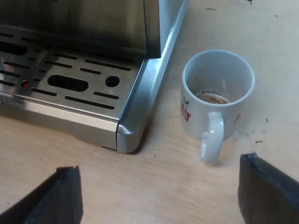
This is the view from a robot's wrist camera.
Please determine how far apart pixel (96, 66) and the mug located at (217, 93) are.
6.9 inches
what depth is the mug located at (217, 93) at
16.2 inches
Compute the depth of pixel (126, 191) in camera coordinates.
14.2 inches
